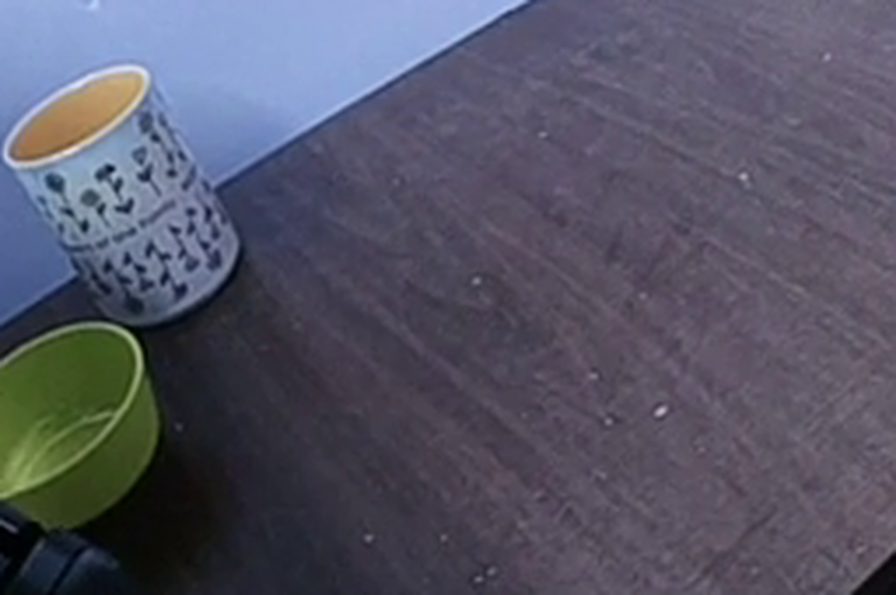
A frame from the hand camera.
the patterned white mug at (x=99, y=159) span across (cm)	8
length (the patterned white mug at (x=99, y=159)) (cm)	14
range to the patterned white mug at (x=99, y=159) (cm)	57
